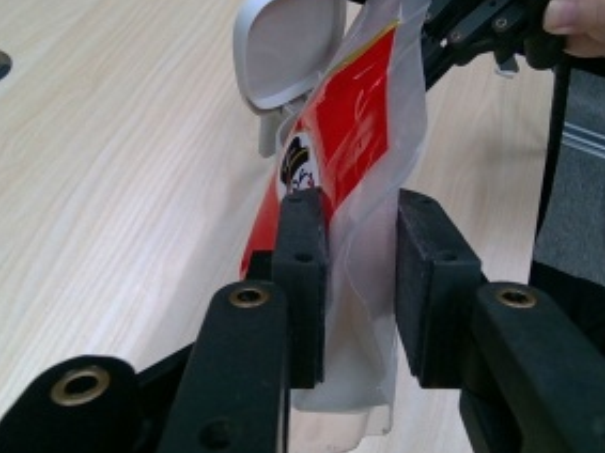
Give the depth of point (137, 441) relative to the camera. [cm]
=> 6.2 cm.
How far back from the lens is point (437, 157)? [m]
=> 0.416 m.
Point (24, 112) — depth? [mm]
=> 413 mm.
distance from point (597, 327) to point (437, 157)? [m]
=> 0.215 m.
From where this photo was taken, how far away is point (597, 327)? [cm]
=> 40.9 cm.
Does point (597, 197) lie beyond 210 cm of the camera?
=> No.
